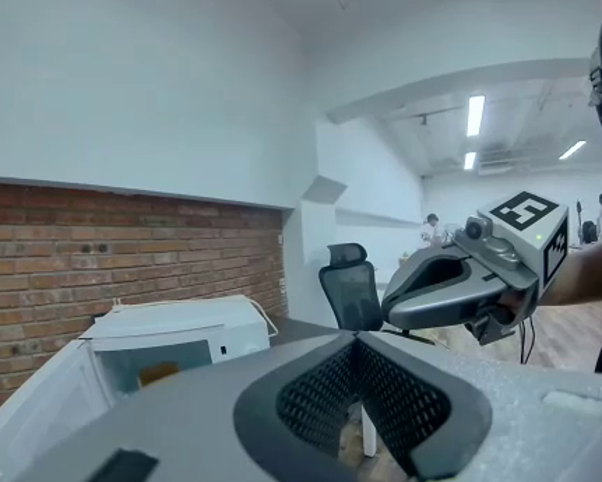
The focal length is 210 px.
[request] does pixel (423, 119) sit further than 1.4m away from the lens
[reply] Yes
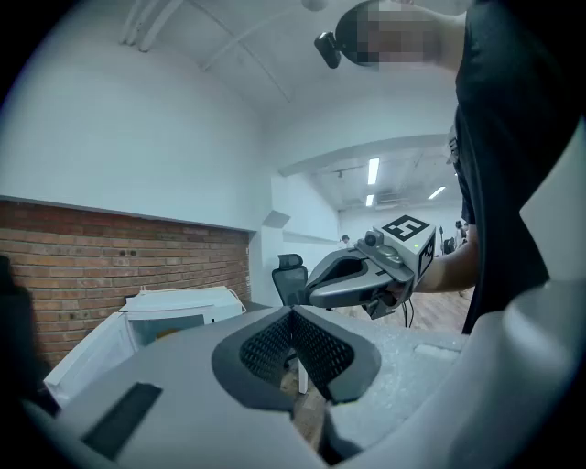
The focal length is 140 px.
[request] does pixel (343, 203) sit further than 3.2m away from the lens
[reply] Yes
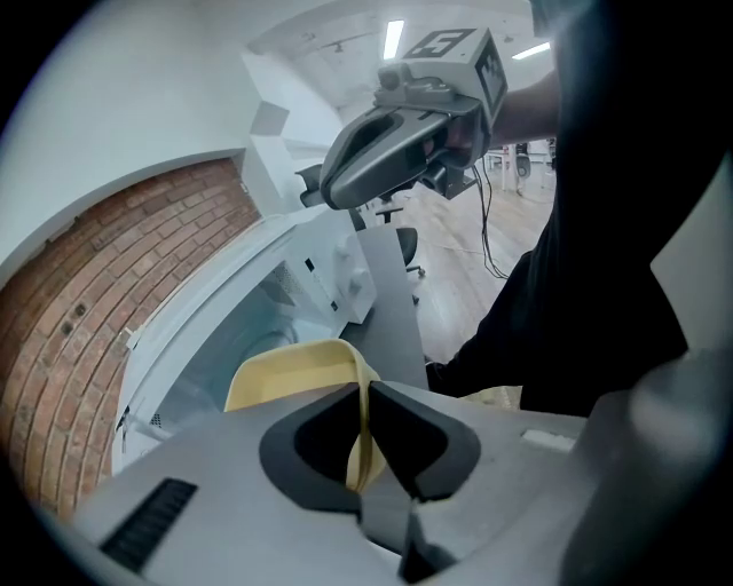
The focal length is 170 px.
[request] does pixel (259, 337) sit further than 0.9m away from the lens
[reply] No
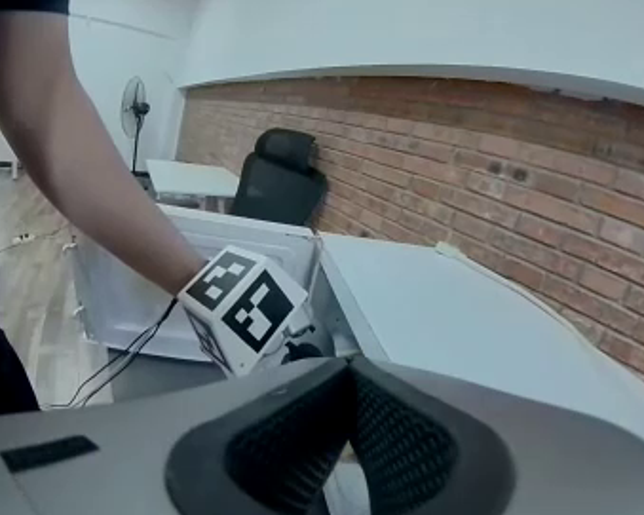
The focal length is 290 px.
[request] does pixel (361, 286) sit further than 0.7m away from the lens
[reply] No
